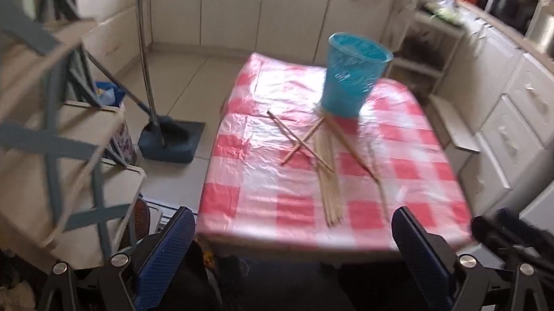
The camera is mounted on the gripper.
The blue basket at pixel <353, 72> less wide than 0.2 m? yes
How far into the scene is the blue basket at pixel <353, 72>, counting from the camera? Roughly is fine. approximately 18 in
